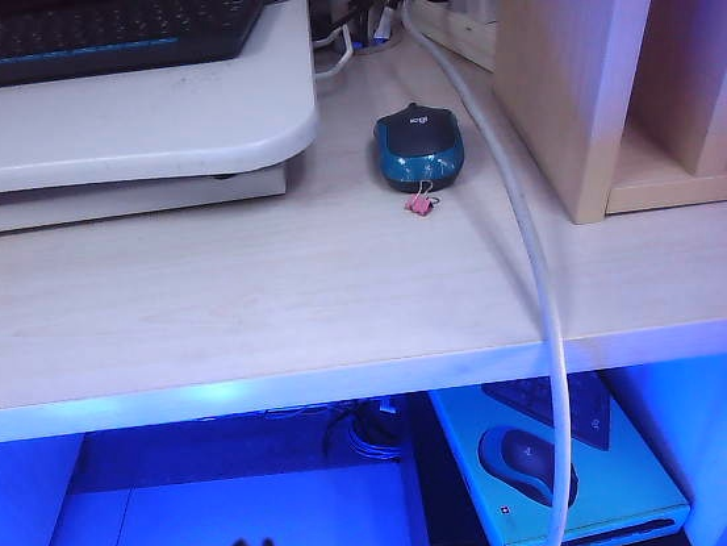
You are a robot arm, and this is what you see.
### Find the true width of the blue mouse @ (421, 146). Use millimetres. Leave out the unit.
58

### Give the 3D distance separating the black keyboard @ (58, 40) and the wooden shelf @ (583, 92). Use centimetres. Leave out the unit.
40.1

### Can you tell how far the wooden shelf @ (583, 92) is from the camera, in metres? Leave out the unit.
0.314

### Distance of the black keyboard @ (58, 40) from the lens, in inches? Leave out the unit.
19.1

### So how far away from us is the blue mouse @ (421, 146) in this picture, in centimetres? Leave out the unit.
38.1

